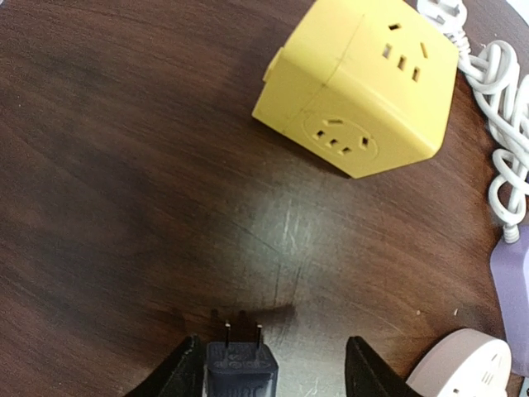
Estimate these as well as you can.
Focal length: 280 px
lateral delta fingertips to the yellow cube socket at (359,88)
Something like 24 mm to the right.
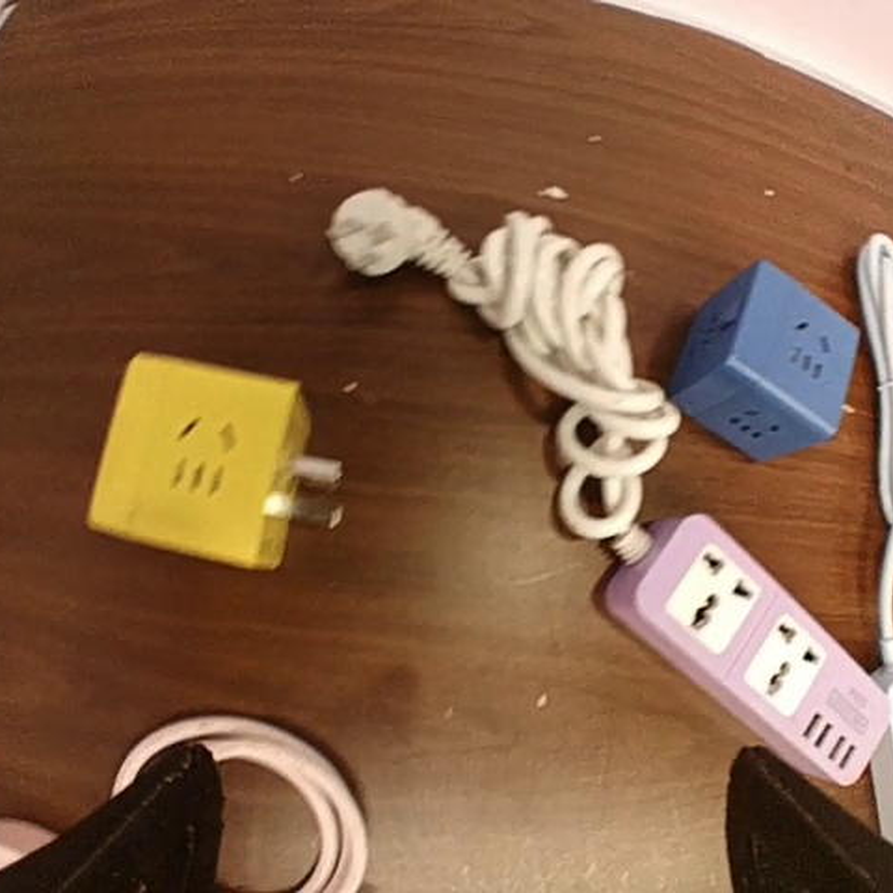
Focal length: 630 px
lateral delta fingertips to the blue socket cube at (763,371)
Something like 113 mm to the right.
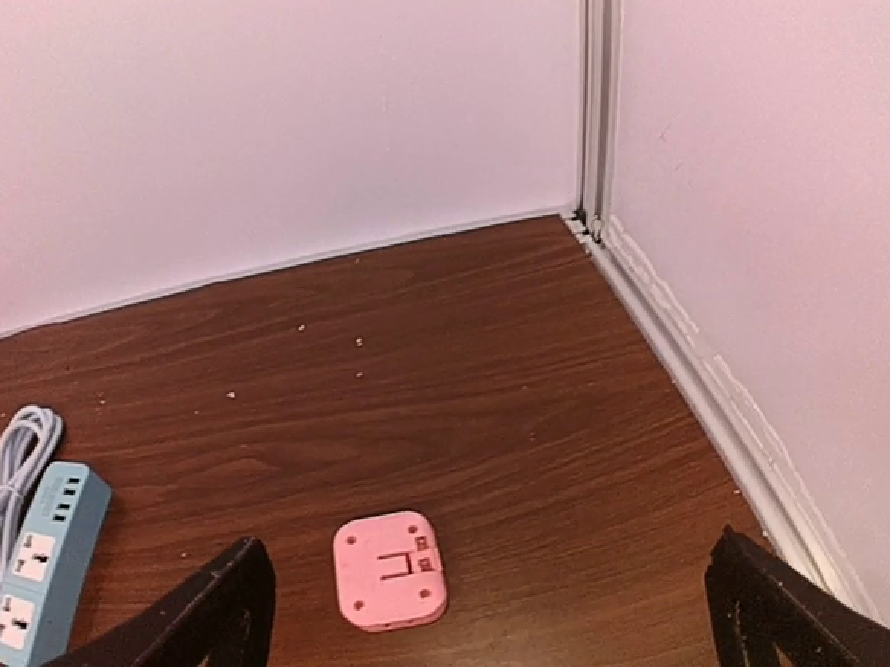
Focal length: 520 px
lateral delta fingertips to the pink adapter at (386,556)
Something like 55 mm to the left.
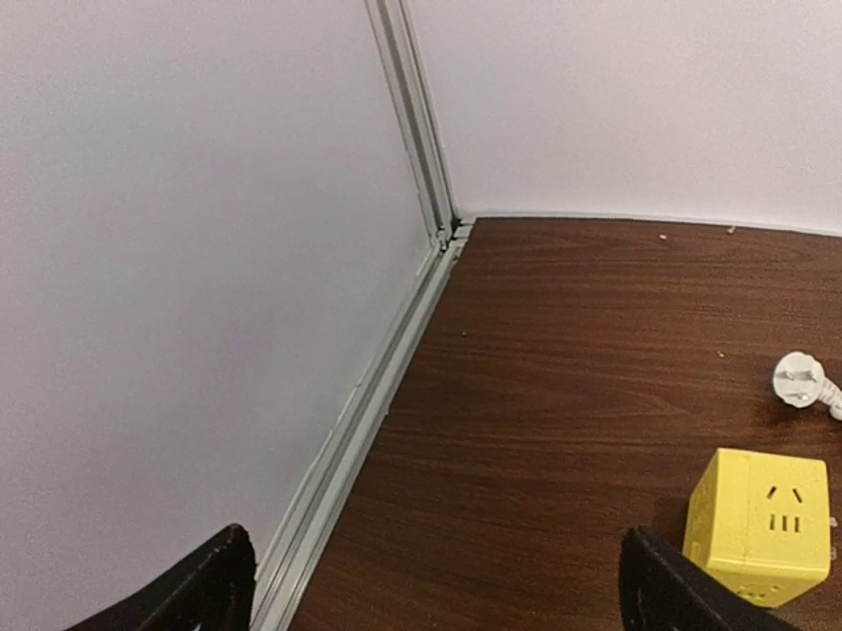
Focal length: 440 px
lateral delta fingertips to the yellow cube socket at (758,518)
Something like 136 mm to the right.
